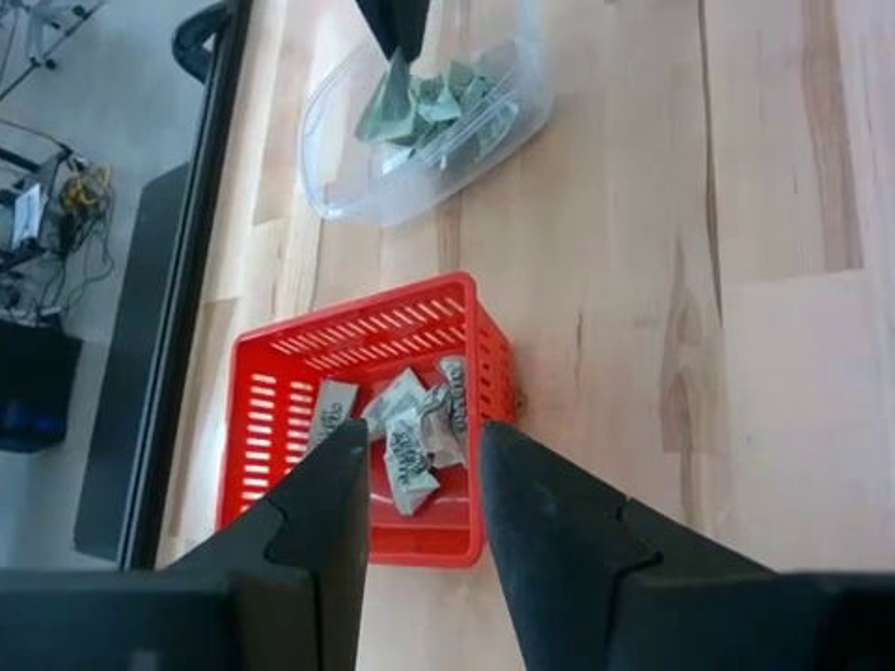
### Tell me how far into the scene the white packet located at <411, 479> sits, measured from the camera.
28.3 centimetres

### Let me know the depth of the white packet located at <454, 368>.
28.2 centimetres

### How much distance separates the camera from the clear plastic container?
39.4 centimetres

